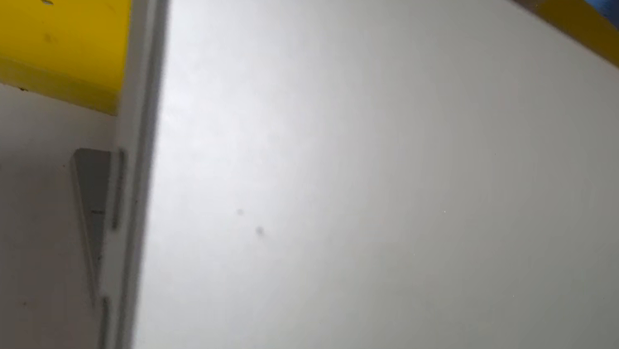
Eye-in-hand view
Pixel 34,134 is 0.0cm above the table.
